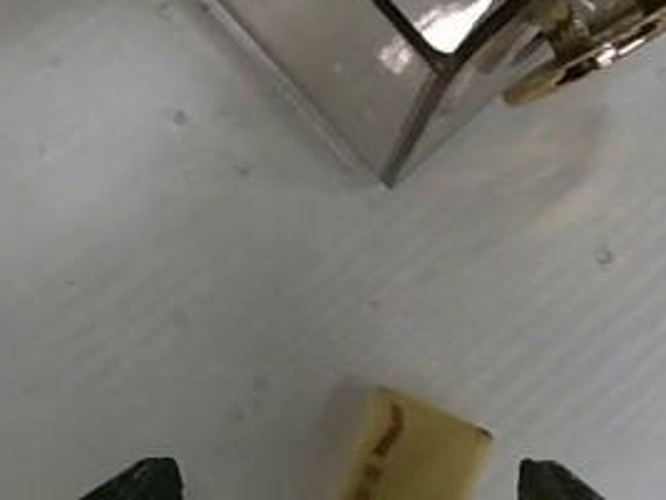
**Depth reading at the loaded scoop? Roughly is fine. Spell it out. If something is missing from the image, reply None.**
None

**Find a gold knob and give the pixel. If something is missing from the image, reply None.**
(610, 1)

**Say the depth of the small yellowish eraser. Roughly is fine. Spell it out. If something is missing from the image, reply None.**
sixteen centimetres

